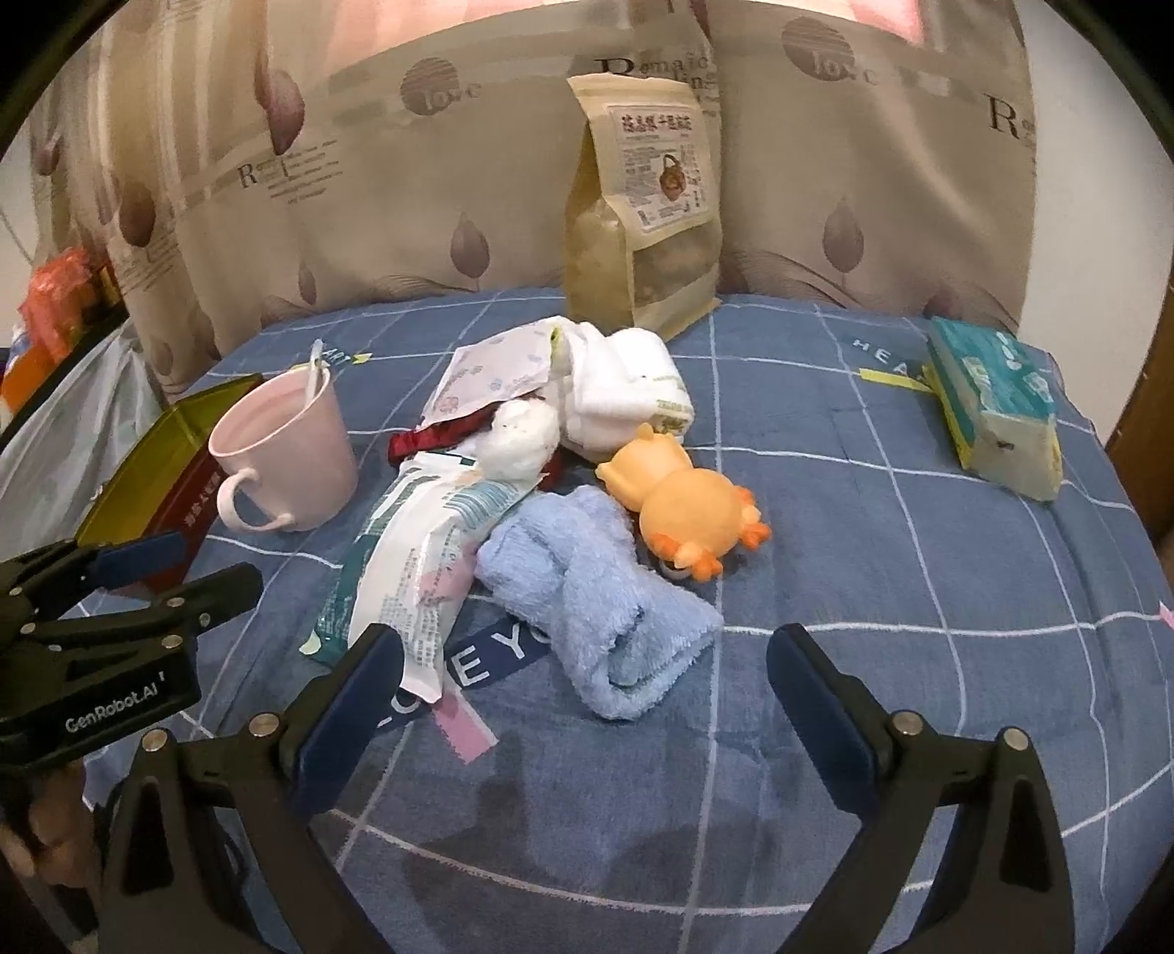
The direction the blue checked cloth near (880, 587) must move sideways to be horizontally centred in the image is left.
the blue checked cloth near (880, 587) is the destination; in depth from the camera, the tall brown pouch goes closer
Which way the orange rubber toy moves to reach the blue checked cloth near (880, 587), left or right in the image: right.
The horizontal direction the pink mug must move in the image to reach the rolled blue towel near (594, 609) is right.
In camera directions, the tall brown pouch near (646, 213) must be moved to the white fluffy ball near (521, 436) by 8.2 centimetres to the left, 20.0 centimetres down and 9.4 centimetres back.
The rolled blue towel near (594, 609) is the target; the vertical direction the pink mug needs to travel in the image is down.
The blue checked cloth near (880, 587), when compared with the green-white packet in the photo, sits on the right.
the depth move for the tall brown pouch to reach the green-white packet, relative to the camera, is closer
